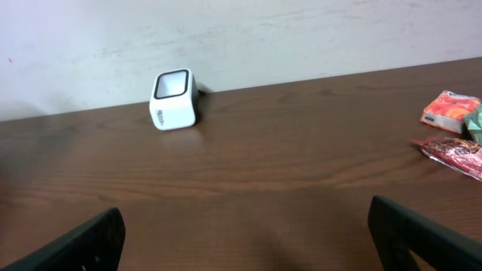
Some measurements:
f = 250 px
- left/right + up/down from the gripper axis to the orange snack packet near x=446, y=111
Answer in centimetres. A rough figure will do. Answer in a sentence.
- The alignment correction needed for the orange snack packet near x=446, y=111 in the gripper's own frame is 30 cm to the right and 4 cm down.
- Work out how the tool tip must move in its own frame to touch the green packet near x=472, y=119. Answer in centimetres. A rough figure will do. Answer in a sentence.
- The fingertips will meet the green packet near x=472, y=119 after a gripper-frame move of 30 cm to the right, 4 cm down and 22 cm forward.
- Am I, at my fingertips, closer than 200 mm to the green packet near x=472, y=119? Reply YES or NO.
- NO
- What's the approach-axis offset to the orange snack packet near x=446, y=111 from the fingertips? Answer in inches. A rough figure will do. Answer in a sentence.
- Only counting the approach direction, the orange snack packet near x=446, y=111 is forward of the fingertip plane by 10 in.
